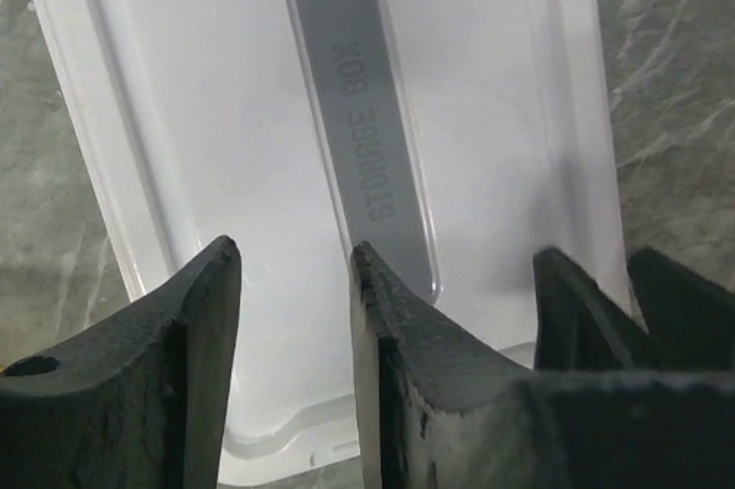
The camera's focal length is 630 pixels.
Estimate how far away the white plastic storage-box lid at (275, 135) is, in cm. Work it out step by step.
Real span ≈ 22.2 cm
Edges: (86, 157), (605, 98)
Span in pixels = √((605 − 86)² + (157 − 98)²) = 522 px
Distance from the camera = focal length × real span / span in pixels = 630 × 22.2 / 522 = 26.8 cm
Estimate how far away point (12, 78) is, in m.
0.243
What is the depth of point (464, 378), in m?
0.072
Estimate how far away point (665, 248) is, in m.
0.304
